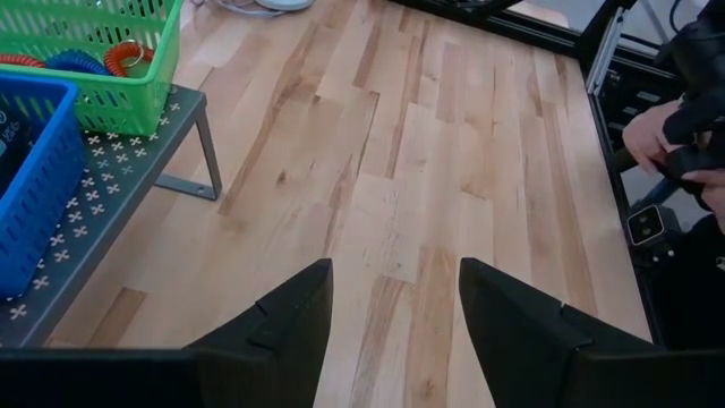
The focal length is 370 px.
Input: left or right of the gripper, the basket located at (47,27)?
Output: left
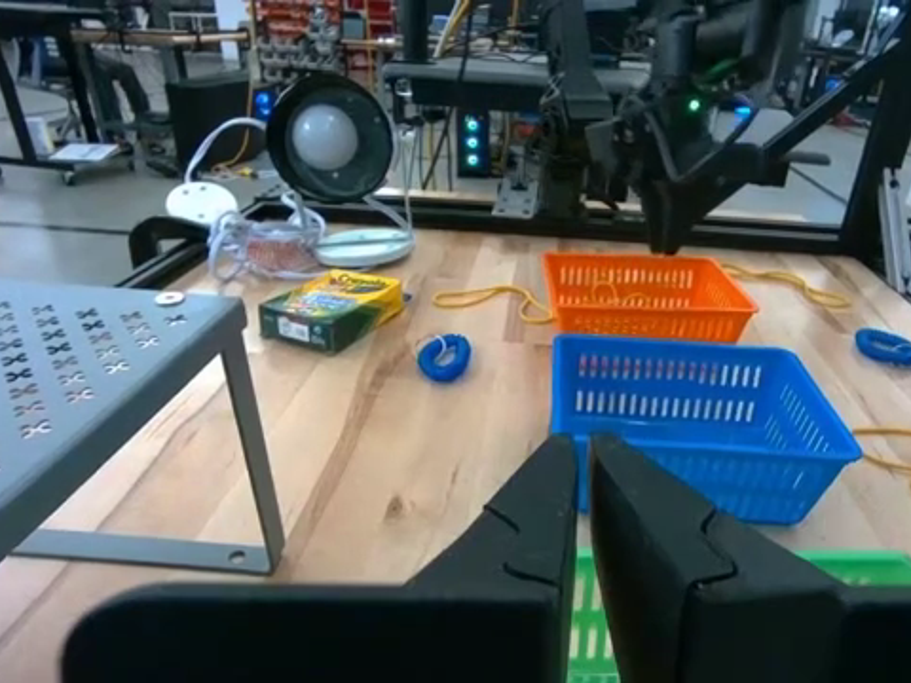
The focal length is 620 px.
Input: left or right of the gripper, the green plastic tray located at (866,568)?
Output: right
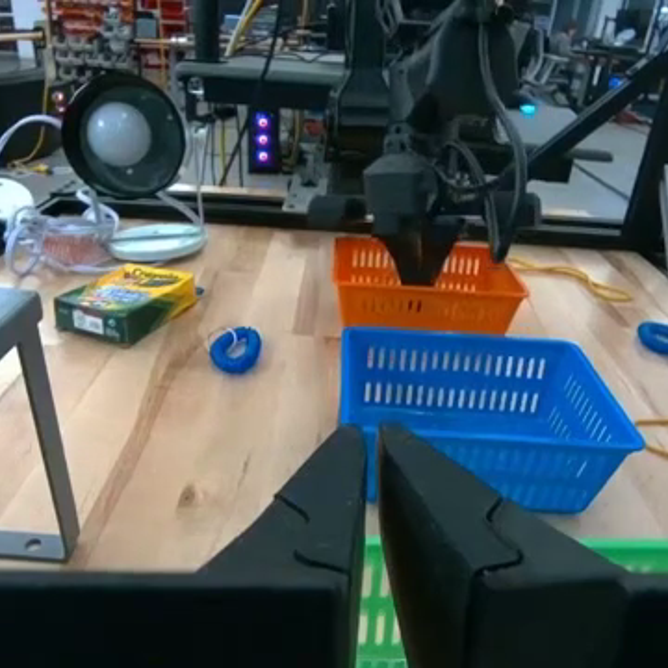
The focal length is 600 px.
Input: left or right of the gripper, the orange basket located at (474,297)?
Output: right
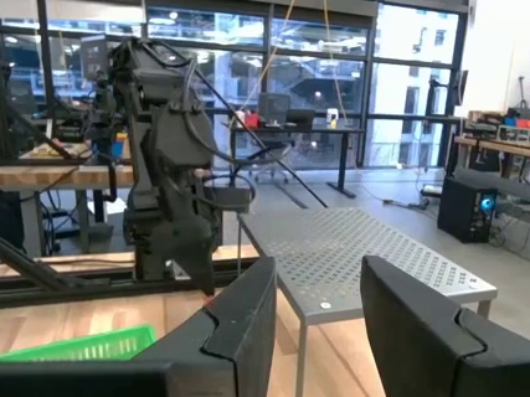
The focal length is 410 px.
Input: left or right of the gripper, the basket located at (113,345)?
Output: left
